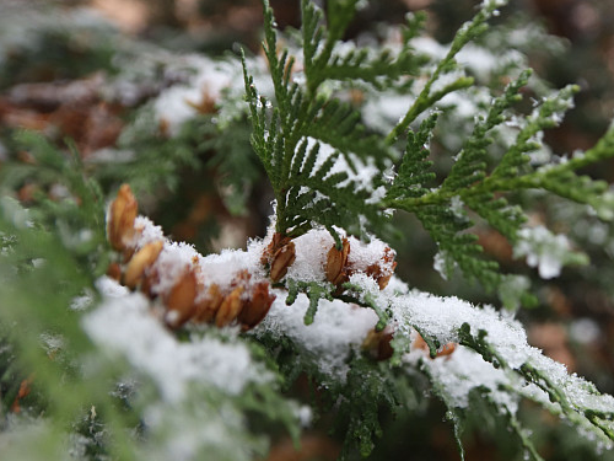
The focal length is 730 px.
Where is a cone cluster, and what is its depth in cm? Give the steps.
Pixel: (188, 282)
Opposite edges: (107, 232), (257, 323)
Size in the image = sqrt((257 - 107)**2 + (323 - 232)**2) = 175 px
Physical size ~ 4.2 cm
Distance from the camera = focal length * physical size / size in the image = 730 * 4.2 / 175 = 17.5 cm
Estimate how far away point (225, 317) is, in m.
0.179
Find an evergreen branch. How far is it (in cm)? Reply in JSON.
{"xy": [448, 60], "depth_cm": 19.8}
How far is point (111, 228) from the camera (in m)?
0.174
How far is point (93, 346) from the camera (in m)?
0.145
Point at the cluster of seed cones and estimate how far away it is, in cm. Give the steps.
Pixel: (240, 280)
Opposite edges: (112, 266), (387, 280)
Size in the image = sqrt((387 - 112)**2 + (280 - 266)**2) = 275 px
Physical size ~ 6.7 cm
Distance from the camera = focal length * physical size / size in the image = 730 * 6.7 / 275 = 17.8 cm
